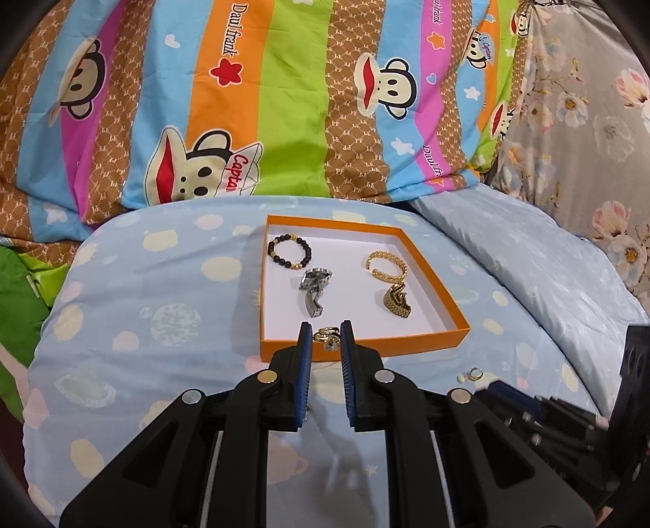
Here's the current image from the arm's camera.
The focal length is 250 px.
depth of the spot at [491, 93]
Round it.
The spot at [491, 93] sits about 0.65 m away.

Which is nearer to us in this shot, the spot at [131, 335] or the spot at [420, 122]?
The closer one is the spot at [131, 335].

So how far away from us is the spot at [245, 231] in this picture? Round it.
Roughly 0.34 m.

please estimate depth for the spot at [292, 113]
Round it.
That's 0.42 m.

